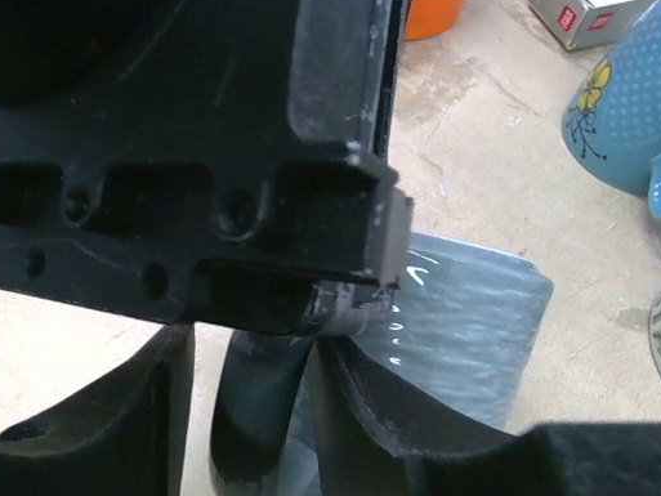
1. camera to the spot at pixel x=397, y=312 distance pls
6.2 inches
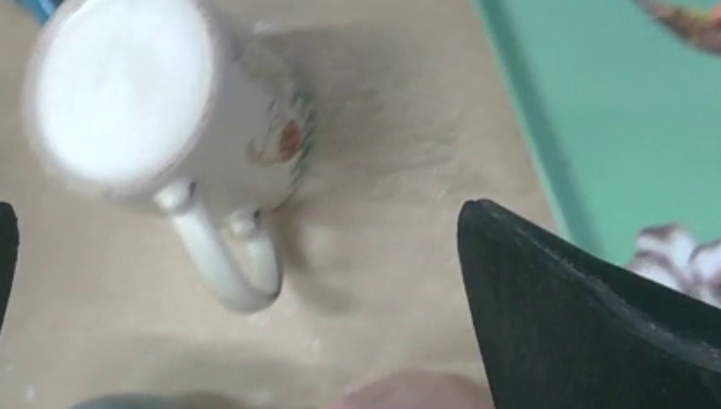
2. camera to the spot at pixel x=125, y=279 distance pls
16.2 inches
